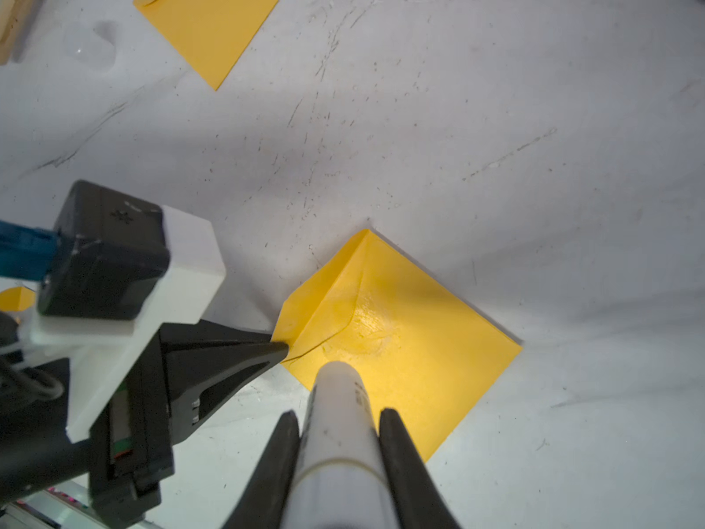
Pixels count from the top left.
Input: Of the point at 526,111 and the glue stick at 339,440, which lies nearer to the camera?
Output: The glue stick at 339,440 is nearer the lens.
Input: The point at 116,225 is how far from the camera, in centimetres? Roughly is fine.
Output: Estimated at 9 cm.
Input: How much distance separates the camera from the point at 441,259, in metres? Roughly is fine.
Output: Roughly 0.19 m from the viewpoint.
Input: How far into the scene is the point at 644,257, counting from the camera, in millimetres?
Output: 167 mm.
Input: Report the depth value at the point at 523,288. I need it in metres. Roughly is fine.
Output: Estimated at 0.18 m.
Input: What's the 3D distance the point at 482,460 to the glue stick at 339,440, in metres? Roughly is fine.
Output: It's about 0.16 m.
